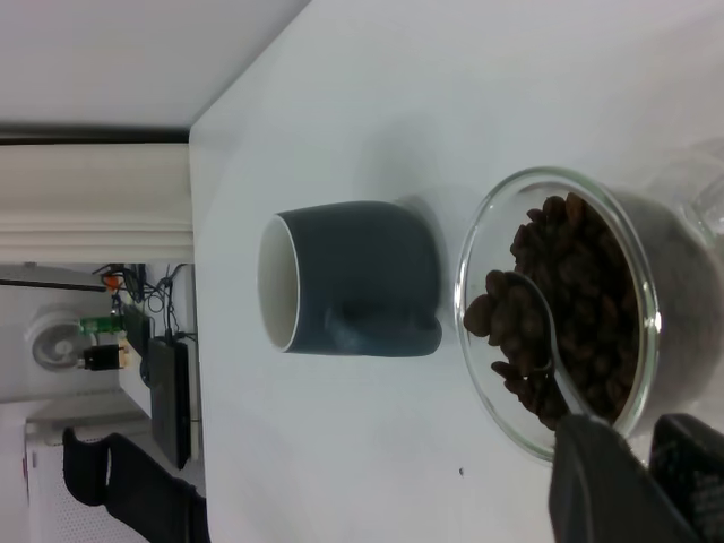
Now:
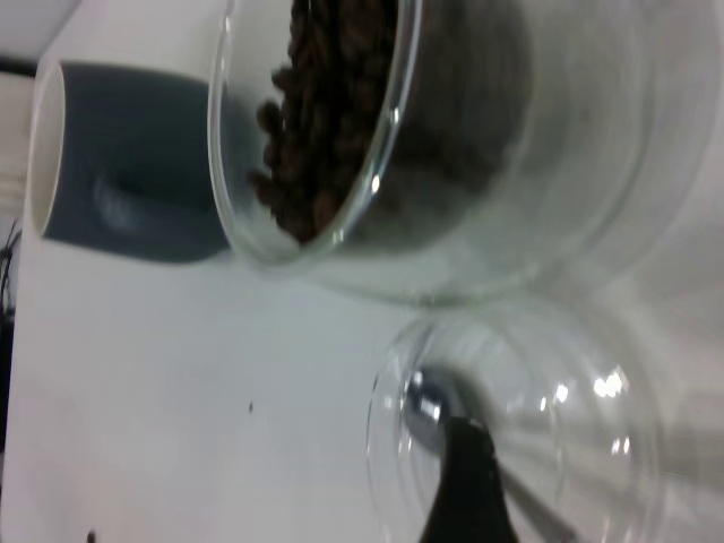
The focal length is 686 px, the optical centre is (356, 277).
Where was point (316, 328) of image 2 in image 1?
hidden
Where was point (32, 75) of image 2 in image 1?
[184, 142]
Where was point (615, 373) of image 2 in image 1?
out of view
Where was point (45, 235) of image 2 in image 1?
[286, 353]
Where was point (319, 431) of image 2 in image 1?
[533, 504]
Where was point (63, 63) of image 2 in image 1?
[285, 214]
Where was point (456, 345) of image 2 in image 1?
hidden
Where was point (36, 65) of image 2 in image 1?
[188, 132]
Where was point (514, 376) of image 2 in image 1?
hidden
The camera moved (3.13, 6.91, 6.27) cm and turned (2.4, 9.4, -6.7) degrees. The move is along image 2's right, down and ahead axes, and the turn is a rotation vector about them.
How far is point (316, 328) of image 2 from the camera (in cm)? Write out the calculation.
Same point in image 1: hidden, so can't triangulate
Estimated depth ≈ 28.7 cm
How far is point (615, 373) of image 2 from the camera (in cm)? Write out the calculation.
Same point in image 1: out of view, so can't triangulate
Estimated depth ≈ 17.1 cm
